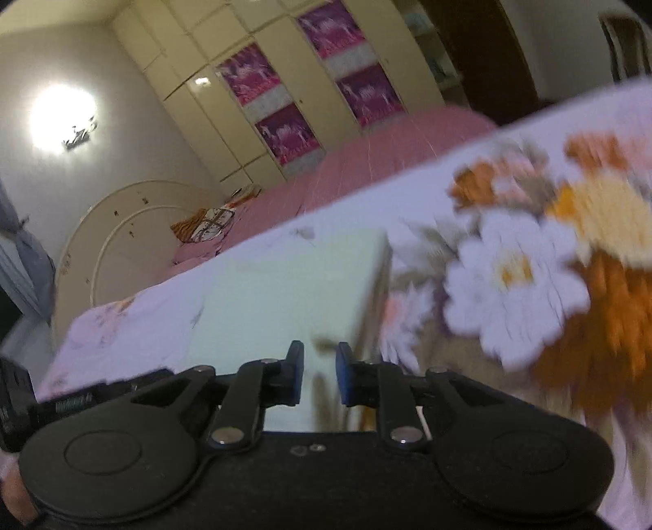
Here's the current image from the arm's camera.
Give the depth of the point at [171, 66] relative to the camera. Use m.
1.88 m
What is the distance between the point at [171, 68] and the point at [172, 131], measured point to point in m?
0.59 m
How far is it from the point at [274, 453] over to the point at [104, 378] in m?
0.54 m
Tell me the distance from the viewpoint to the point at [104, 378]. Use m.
0.42 m
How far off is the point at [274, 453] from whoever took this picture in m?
0.05 m
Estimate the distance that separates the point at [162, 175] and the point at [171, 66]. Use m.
1.05 m
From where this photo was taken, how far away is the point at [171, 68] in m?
1.89 m
